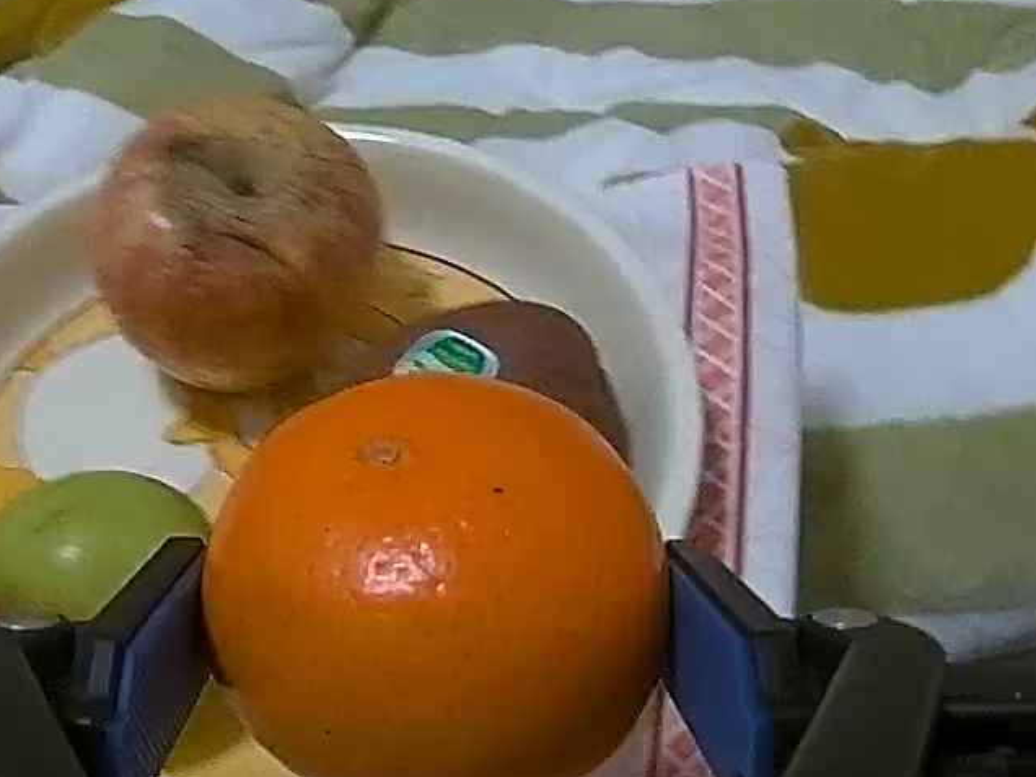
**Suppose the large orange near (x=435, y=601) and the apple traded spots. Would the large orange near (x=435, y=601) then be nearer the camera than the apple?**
No

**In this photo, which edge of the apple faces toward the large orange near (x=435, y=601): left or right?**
Right

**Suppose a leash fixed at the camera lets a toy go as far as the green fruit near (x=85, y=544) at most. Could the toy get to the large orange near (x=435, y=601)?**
Yes

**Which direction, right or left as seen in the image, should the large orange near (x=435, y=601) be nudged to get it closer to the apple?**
Left

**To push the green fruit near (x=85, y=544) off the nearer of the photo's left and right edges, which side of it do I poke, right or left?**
Right

